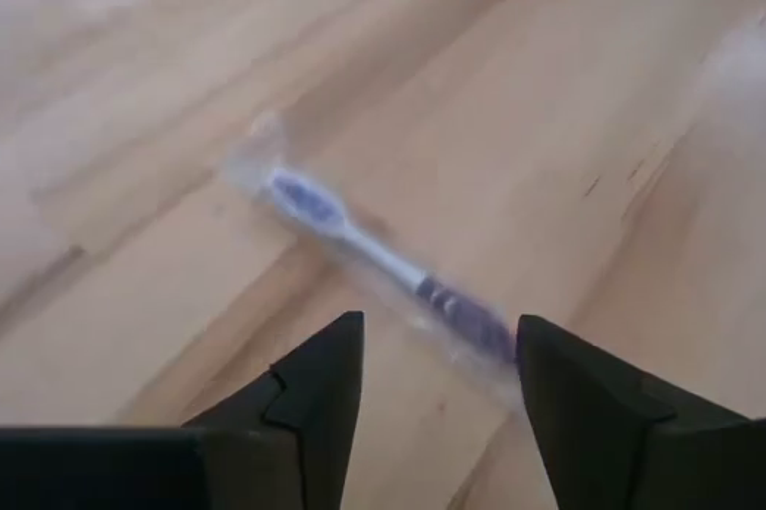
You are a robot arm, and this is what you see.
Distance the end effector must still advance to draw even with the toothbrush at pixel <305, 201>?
78mm
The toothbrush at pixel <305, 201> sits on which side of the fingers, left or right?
left
